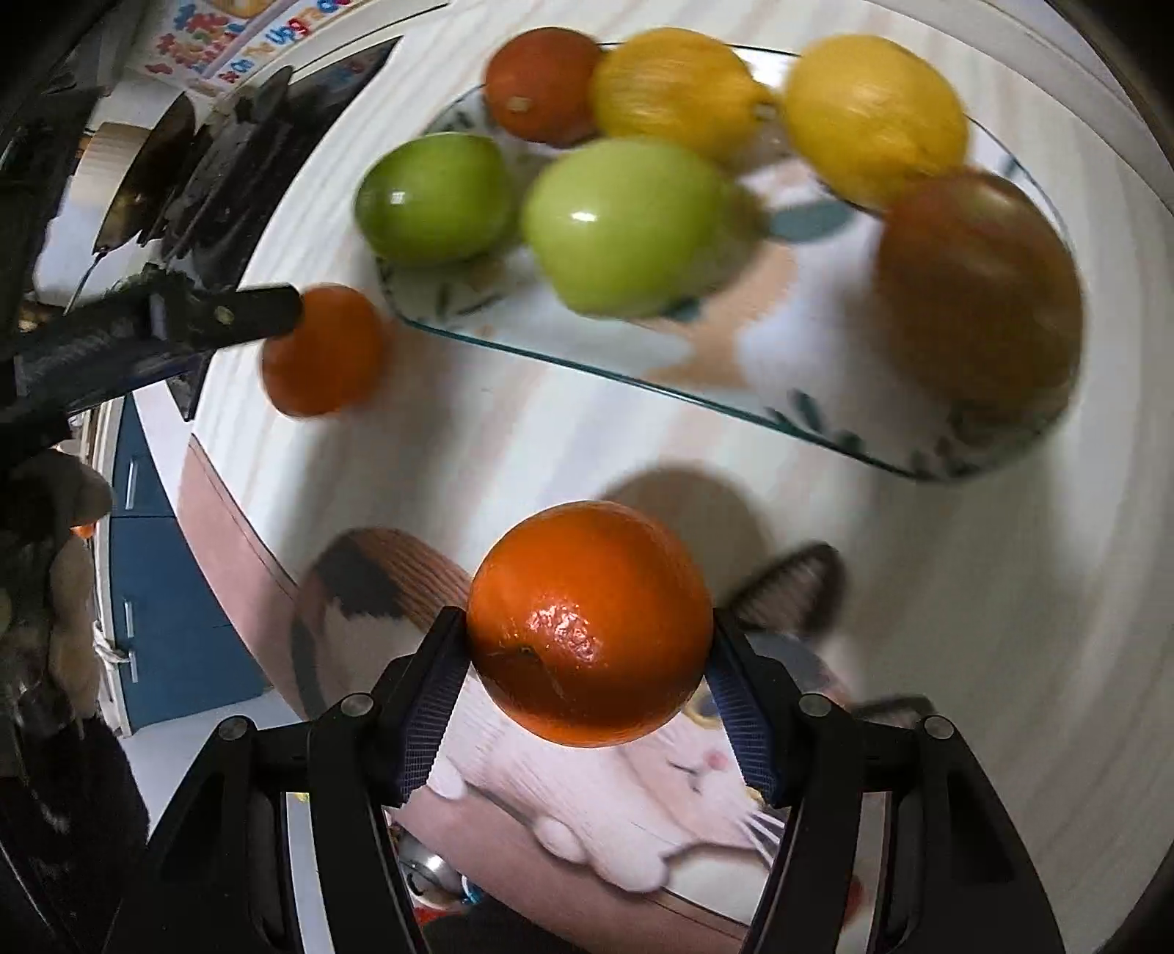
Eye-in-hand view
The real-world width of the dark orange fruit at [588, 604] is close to 55 mm.
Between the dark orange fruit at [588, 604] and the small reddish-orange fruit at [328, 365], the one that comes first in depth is the dark orange fruit.
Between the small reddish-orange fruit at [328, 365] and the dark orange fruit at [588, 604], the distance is 138 mm.
